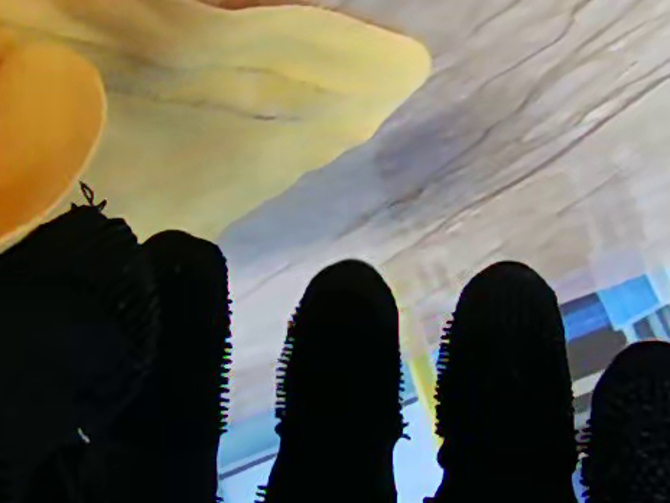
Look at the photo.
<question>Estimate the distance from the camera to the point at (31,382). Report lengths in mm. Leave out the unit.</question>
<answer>70</answer>
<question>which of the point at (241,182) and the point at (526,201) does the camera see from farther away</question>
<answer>point at (526,201)</answer>
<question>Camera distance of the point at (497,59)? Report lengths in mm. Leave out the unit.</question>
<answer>134</answer>
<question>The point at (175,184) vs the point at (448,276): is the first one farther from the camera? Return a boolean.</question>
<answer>False</answer>
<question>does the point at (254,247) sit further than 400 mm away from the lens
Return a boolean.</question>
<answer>False</answer>
